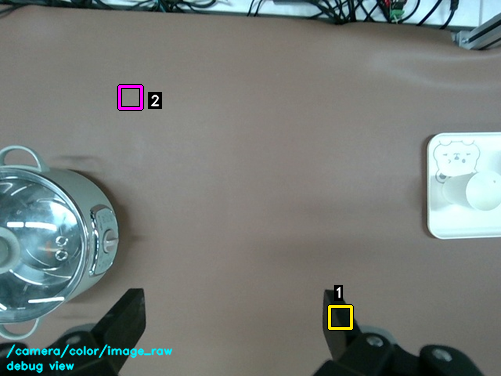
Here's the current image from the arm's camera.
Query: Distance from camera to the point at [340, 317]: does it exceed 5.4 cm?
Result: Yep
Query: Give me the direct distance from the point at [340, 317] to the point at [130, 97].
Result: Just about 60.4 cm.
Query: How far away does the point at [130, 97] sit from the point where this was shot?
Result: Estimated at 60.1 cm.
